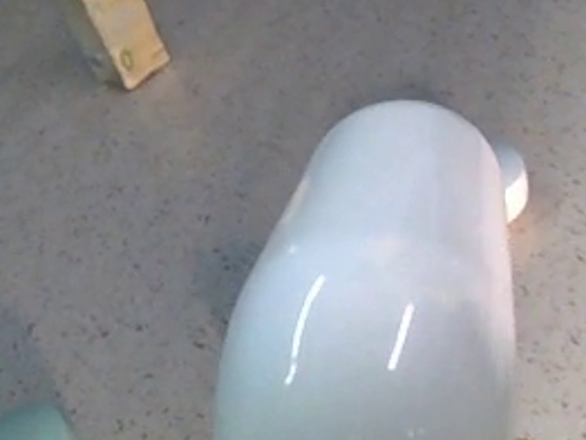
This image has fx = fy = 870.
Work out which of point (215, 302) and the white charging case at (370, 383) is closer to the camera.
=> white charging case at (370, 383)
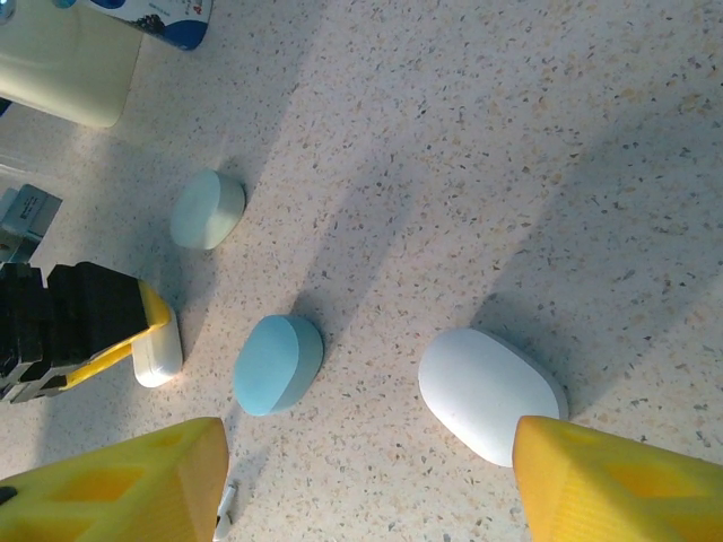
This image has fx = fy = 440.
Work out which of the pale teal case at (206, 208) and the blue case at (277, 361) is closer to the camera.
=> blue case
